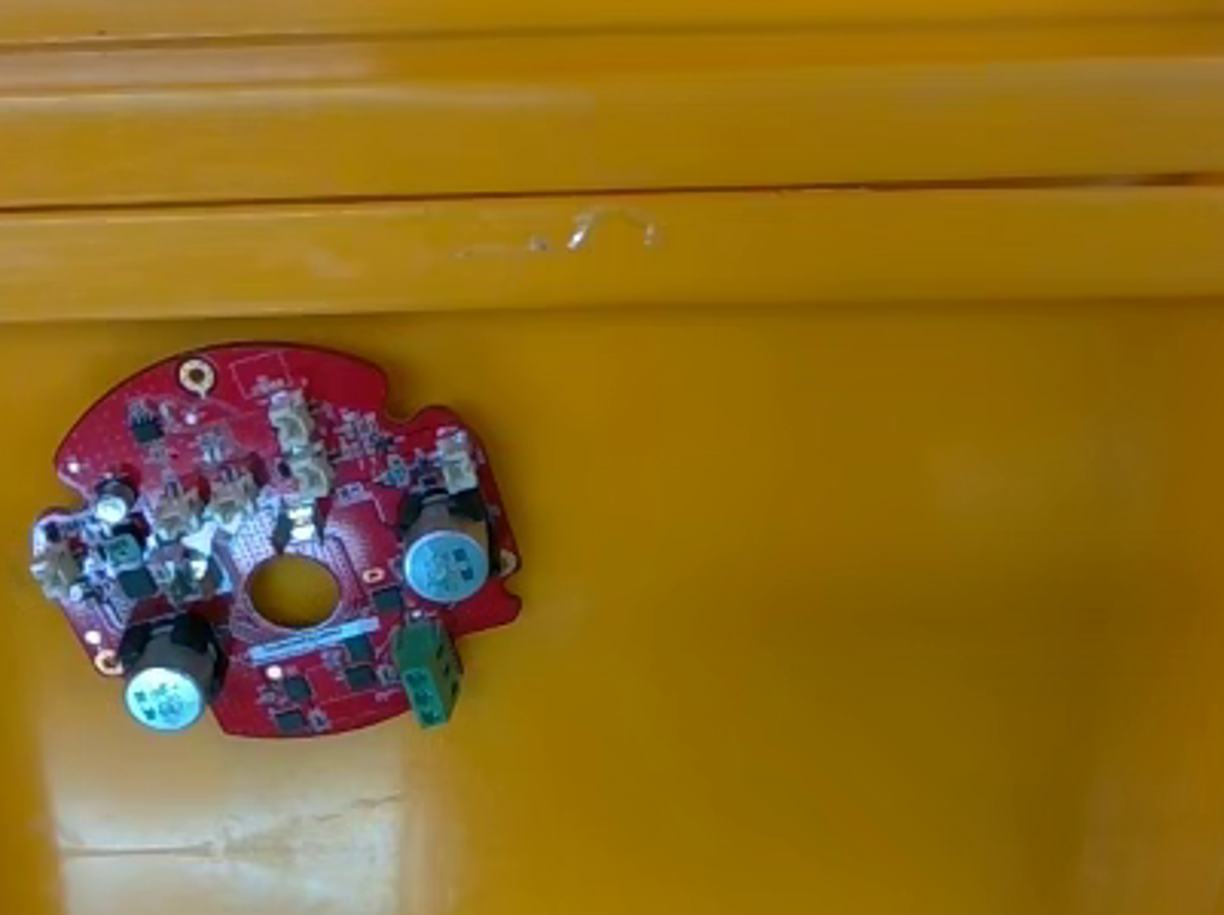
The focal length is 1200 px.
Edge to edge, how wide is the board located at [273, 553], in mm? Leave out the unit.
96

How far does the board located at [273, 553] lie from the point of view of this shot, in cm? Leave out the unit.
23.6

